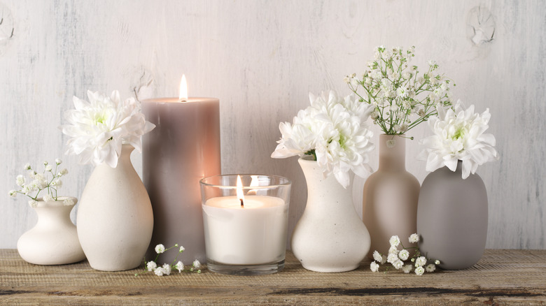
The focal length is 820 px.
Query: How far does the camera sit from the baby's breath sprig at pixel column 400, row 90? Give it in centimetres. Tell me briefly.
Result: About 72.6 cm.
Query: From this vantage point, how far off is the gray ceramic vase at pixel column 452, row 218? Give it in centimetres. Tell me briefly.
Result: It's roughly 71.5 cm from the lens.
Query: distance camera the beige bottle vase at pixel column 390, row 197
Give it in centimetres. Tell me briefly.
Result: Approximately 75.2 cm.
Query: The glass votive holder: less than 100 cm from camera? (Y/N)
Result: Y
